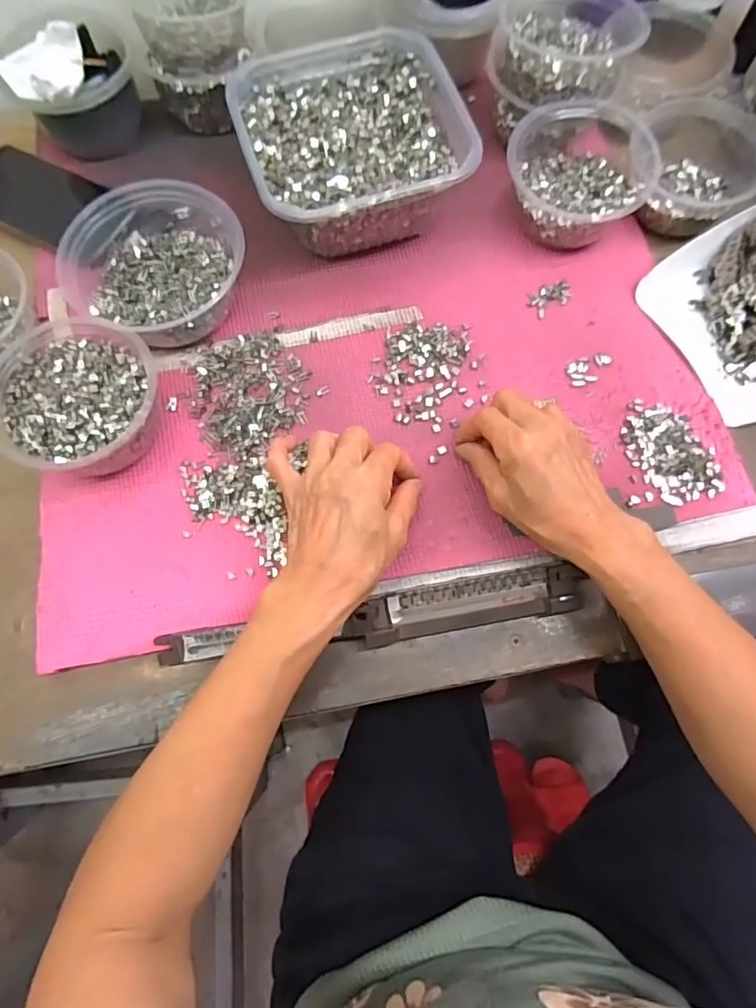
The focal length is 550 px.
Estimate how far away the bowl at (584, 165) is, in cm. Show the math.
Edge pixels: (508, 172), (661, 172)
True size ≈ 12.9 cm
Size in the image = 661 − 508 = 153 px
Distance from the camera = focal length × true size / size in the image = 550 × 12.9 / 153 = 46.4 cm
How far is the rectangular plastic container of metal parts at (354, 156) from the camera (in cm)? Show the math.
Edge pixels: (249, 172), (468, 111)
True size ≈ 19.3 cm
Size in the image = √((468 − 249)² + (172 − 111)²) = 227 px
Distance from the camera = focal length × true size / size in the image = 550 × 19.3 / 227 = 46.8 cm
